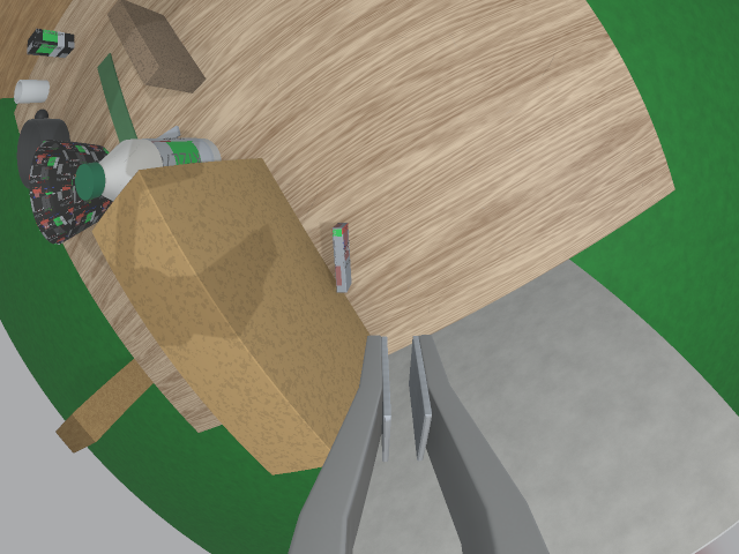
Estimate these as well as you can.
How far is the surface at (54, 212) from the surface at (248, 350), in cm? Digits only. 46.4
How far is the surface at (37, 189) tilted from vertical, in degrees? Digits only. 8
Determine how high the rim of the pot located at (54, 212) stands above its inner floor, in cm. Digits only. 9.0
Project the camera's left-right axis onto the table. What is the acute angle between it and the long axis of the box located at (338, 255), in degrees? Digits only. 88
